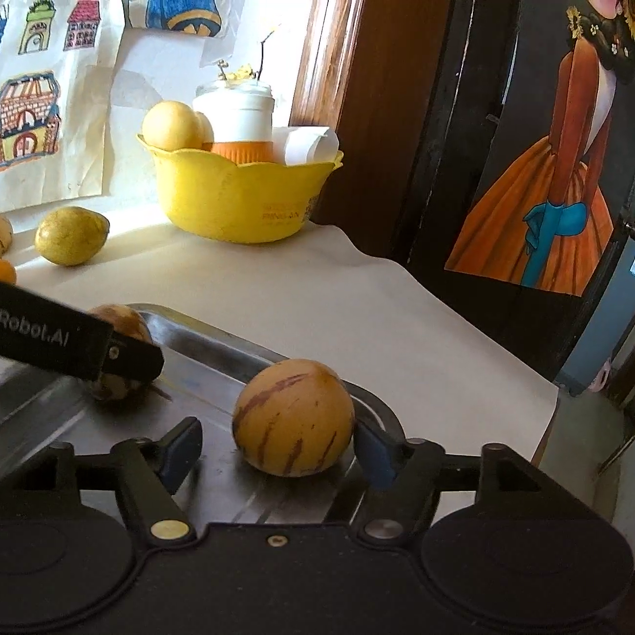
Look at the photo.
Question: From the camera's view, the space between the small orange at pixel <3, 267> and the pale round fruit at pixel <171, 126> lies on which side of the small orange at pixel <3, 267>, right or left?
Answer: Right.

Question: Which way should I push the striped fruit at pixel <293, 417> to get it closer to the small orange at pixel <3, 267>: right or left, from the camera's view?
Answer: Left.

Question: Tap the pale round fruit at pixel <171, 126> on its side nearest the striped fruit at pixel <293, 417>. Does it scoot right or left as the camera sees it?
Answer: Left.

